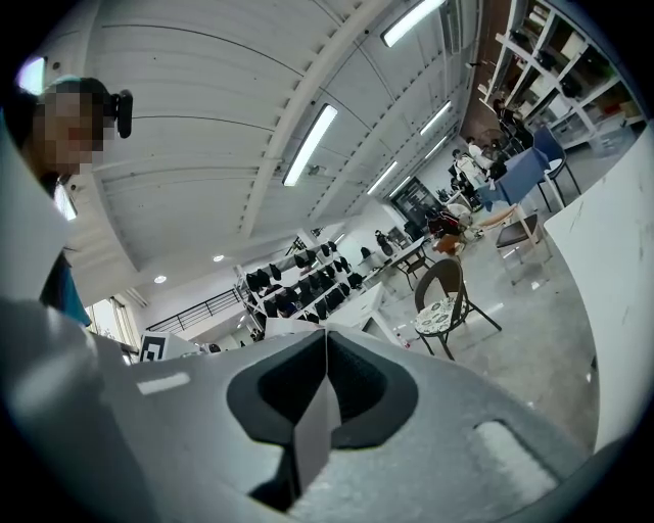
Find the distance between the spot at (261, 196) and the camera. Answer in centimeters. 214cm.
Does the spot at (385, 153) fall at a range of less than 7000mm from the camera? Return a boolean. True
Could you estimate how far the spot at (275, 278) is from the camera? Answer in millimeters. 2110mm.
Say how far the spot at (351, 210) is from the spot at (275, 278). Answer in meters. 3.68m.
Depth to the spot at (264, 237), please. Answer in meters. 3.12m.
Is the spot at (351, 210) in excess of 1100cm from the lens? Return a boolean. False
